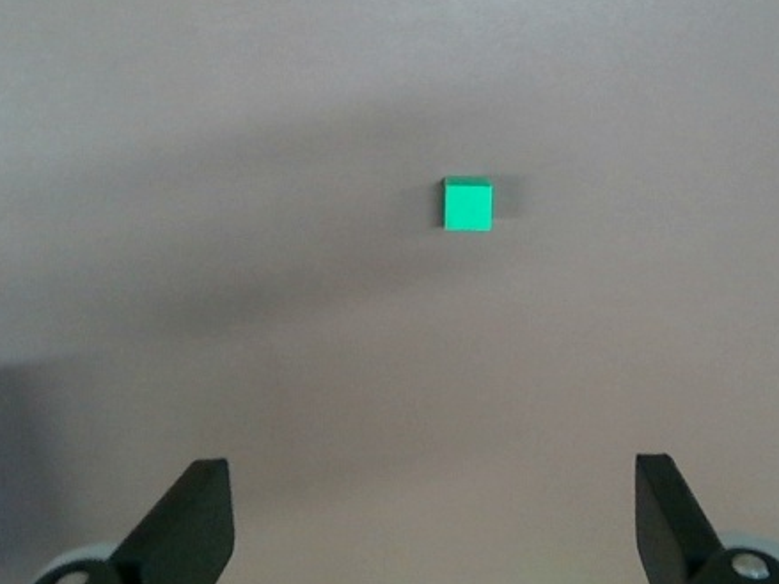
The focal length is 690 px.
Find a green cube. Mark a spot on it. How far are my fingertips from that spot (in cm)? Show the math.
Where the fingertips would meet: at (434, 469), depth ≈ 16.4 cm
Green cube: at (465, 203), depth ≈ 52.5 cm
Forward = object depth − fingertip depth = 52.5 − 16.4 = 36.1 cm
Right of the fingertips ≈ 0.0 cm
Down from the fingertips ≈ -7.2 cm
Distance = √(forward² + right² + down²) = √(36.1² + 0.0² + (-7.2)²) = 36.8 cm
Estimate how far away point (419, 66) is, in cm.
52.6
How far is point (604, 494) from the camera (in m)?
0.639
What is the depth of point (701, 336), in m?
0.603
